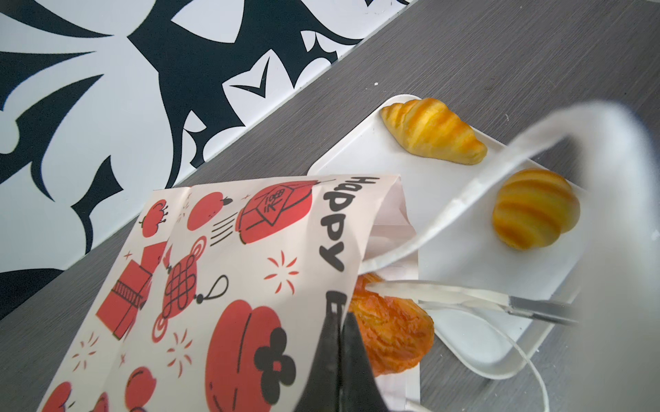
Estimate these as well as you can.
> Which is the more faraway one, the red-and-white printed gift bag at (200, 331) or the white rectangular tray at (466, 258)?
the white rectangular tray
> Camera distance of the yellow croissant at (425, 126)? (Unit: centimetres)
roughly 29.4 centimetres
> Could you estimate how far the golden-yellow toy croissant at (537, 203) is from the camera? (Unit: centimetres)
roughly 22.6 centimetres
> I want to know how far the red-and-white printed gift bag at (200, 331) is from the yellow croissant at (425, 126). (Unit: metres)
roughly 0.294 metres
